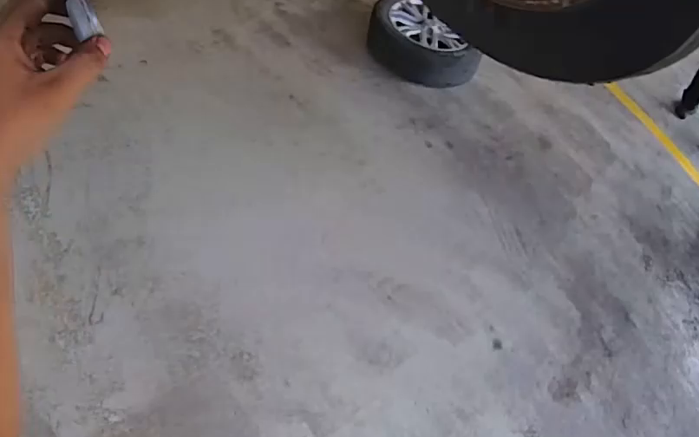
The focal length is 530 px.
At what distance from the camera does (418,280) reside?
1.833 metres

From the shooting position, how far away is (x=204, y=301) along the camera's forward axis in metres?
1.618

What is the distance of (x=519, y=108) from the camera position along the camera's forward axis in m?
2.382

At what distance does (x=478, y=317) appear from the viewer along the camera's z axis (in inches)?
70.17

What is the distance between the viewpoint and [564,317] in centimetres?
186.3

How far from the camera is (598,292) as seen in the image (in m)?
1.945

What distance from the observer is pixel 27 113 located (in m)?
0.290

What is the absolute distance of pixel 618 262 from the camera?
2040mm

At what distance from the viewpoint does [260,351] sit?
1.574 m
